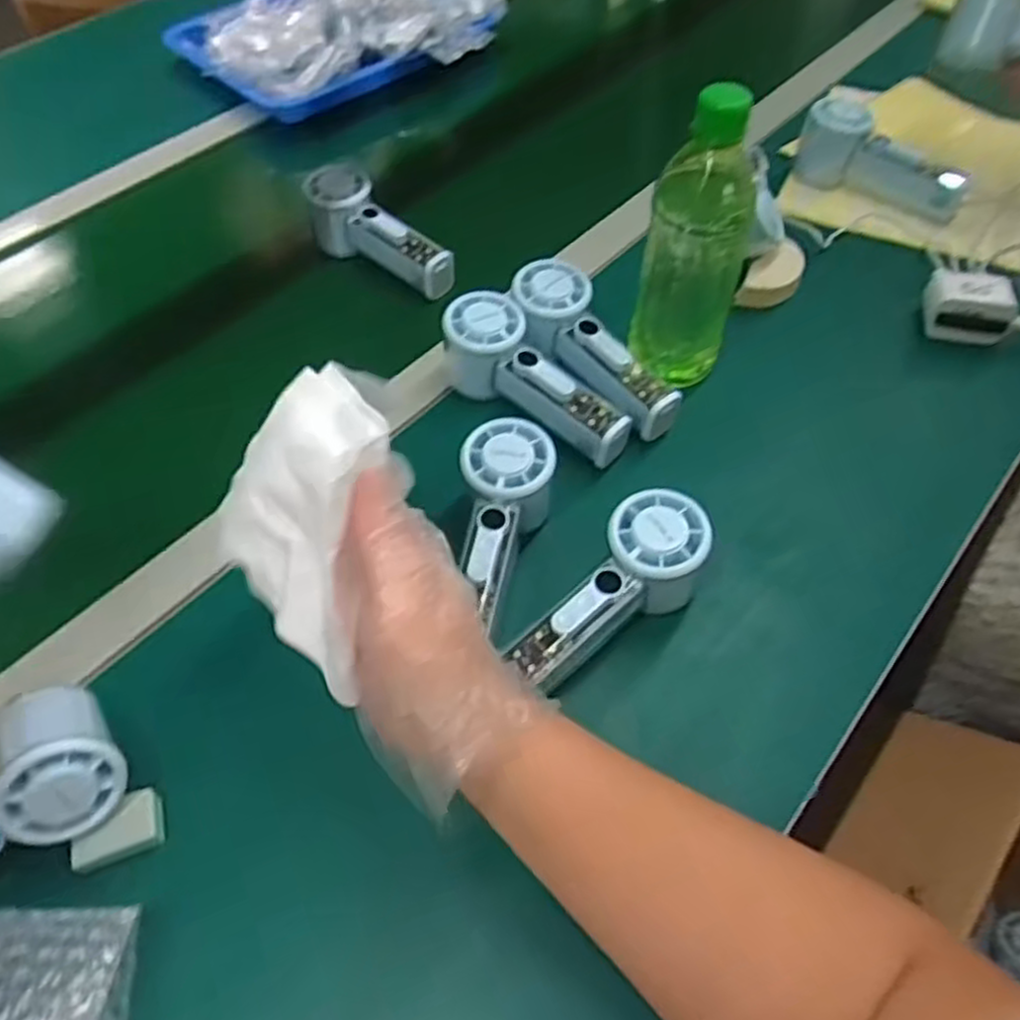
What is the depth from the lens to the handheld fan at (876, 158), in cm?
71.0
